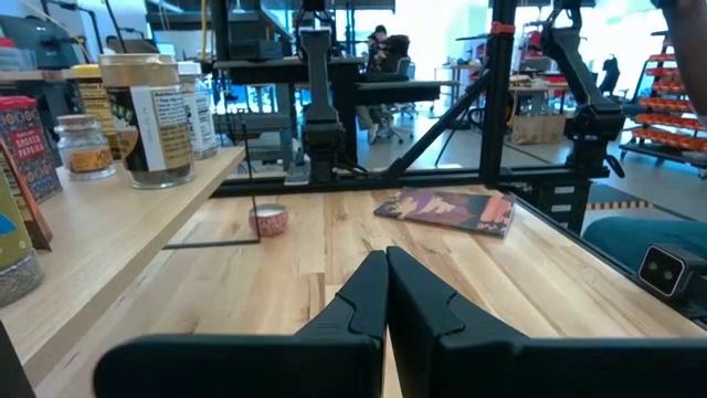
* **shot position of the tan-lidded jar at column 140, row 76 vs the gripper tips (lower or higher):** higher
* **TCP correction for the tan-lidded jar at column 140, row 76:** left by 20.0 cm / up by 5.3 cm
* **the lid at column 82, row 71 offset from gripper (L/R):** left by 31.1 cm
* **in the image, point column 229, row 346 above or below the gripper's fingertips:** below
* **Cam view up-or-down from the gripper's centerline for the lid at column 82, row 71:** up
